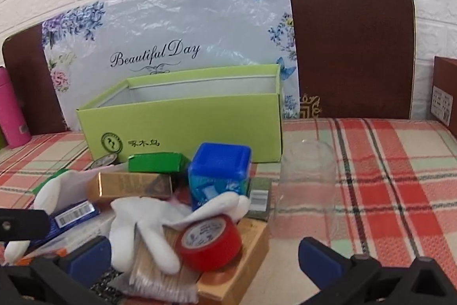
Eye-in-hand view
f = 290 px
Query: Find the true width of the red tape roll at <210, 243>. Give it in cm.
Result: roughly 5 cm
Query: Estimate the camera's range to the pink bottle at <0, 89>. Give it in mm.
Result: roughly 529 mm
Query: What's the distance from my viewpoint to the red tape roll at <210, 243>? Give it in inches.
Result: roughly 8 in
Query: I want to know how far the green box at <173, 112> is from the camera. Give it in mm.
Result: roughly 351 mm
